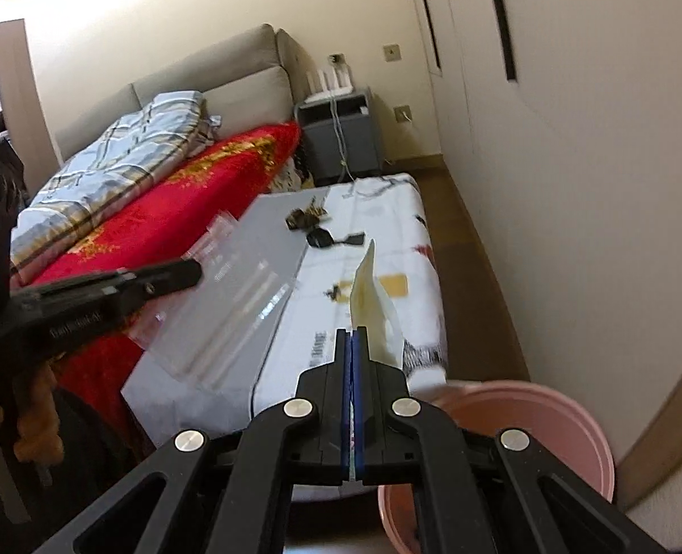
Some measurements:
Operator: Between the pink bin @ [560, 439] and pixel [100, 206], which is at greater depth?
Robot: Pixel [100, 206]
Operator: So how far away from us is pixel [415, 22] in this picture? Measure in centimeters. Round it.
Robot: 141 centimeters
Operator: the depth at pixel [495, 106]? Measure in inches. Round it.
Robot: 23 inches
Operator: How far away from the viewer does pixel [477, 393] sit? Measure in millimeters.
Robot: 373 millimeters
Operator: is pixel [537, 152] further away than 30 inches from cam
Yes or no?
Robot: No
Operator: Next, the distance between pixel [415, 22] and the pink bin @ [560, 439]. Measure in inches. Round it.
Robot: 73 inches
